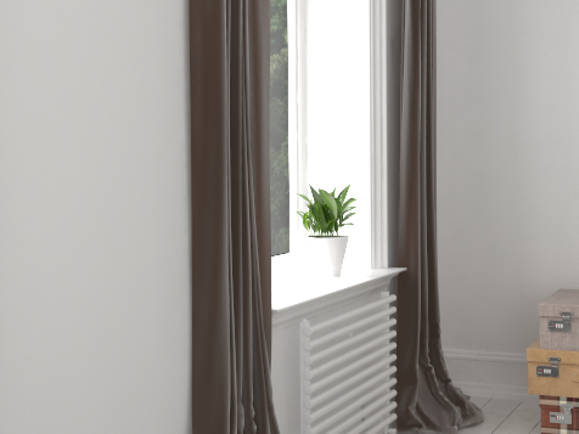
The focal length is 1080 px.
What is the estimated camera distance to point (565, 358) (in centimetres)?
427

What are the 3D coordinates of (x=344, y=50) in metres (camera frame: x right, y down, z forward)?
(0.23, -0.69, 4.45)

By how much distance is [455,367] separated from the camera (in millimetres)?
5175

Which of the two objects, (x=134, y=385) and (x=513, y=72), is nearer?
(x=134, y=385)

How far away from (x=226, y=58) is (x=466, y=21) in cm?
234

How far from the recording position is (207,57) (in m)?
2.92

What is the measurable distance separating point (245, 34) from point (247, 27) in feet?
0.07

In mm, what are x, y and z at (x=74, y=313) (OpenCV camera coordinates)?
(-490, 219, 2467)

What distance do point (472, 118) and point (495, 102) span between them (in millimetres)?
131

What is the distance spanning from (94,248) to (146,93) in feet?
1.48

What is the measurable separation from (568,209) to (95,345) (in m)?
2.97

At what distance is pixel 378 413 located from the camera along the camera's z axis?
4.13m

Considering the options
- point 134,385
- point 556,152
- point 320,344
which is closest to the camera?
point 134,385

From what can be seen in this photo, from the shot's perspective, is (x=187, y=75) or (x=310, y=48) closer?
(x=187, y=75)

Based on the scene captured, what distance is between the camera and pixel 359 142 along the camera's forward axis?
175 inches

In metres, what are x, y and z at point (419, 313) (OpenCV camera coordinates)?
(0.54, 0.40, 4.49)

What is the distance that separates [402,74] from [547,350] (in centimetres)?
128

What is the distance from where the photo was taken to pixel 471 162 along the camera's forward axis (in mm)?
5101

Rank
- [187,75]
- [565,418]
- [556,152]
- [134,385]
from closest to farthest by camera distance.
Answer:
[134,385]
[187,75]
[565,418]
[556,152]

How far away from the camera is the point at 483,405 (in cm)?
495

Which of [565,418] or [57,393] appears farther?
[565,418]

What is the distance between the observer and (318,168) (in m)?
4.52

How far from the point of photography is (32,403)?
233 centimetres
